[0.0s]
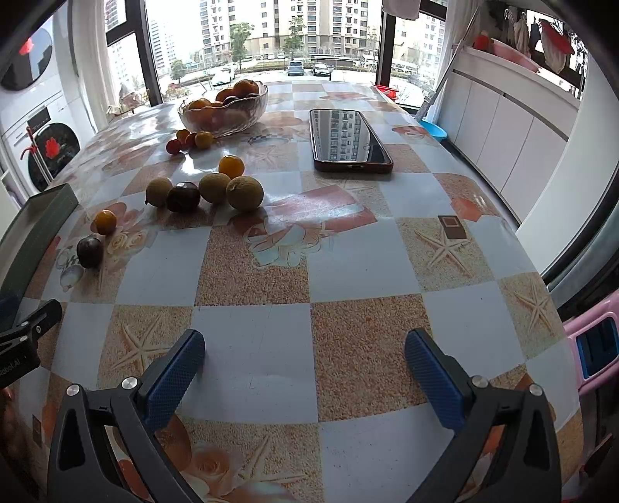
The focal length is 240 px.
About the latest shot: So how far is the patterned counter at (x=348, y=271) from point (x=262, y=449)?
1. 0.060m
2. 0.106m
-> 2
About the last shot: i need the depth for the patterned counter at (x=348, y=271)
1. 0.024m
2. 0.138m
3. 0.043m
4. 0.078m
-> 2
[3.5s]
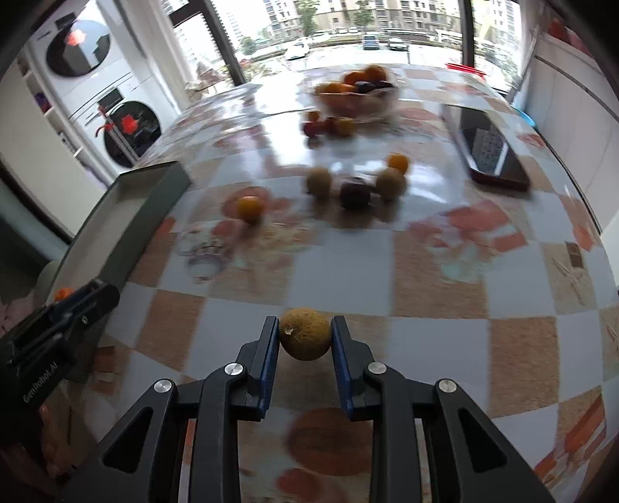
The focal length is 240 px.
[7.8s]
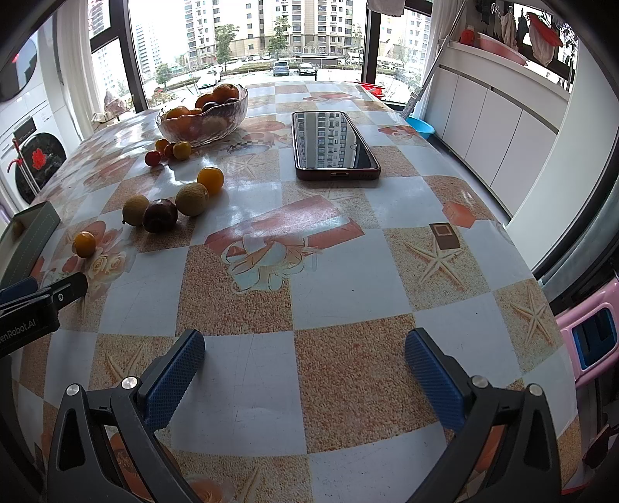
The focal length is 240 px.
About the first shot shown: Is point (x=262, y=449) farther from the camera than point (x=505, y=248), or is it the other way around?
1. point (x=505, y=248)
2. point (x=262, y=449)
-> 1
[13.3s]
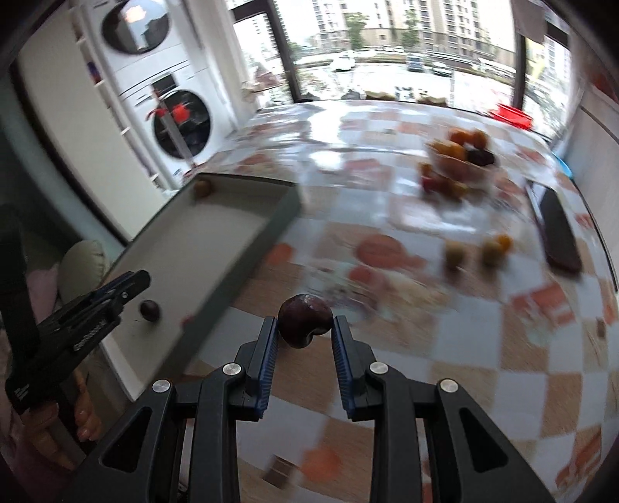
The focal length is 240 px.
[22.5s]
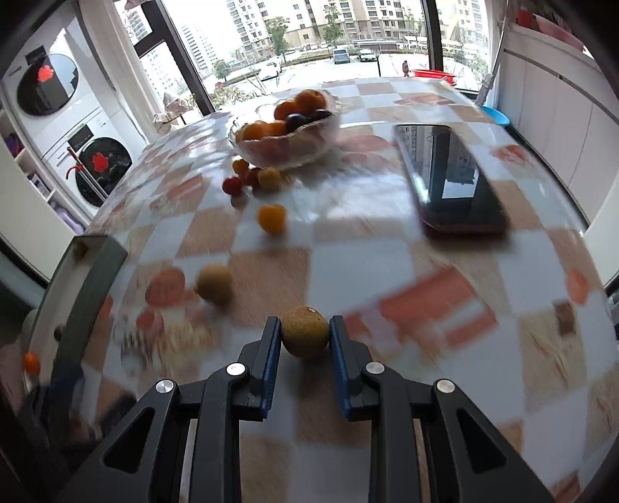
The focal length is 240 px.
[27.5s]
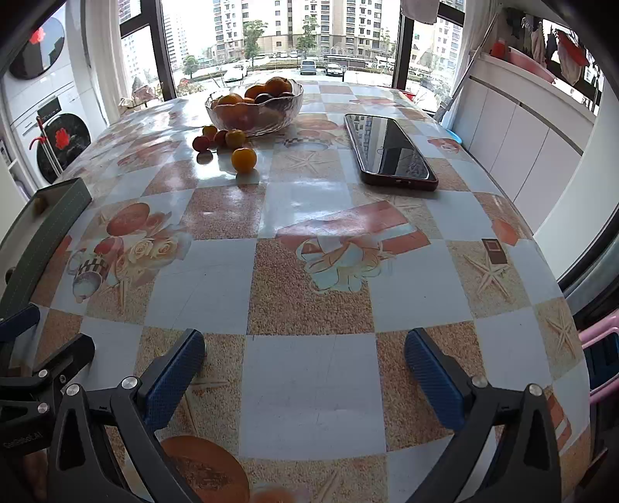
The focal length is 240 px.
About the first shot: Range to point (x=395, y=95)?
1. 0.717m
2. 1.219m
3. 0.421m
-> 2
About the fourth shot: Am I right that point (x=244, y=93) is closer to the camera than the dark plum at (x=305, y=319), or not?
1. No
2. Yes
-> 1
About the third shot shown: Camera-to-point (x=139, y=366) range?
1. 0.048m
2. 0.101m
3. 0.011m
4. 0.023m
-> 2
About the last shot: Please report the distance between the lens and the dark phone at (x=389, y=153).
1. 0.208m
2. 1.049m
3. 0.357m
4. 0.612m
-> 1
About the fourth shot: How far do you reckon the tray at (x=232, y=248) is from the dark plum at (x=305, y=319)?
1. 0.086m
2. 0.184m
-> 2
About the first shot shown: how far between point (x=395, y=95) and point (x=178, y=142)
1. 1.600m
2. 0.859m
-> 1
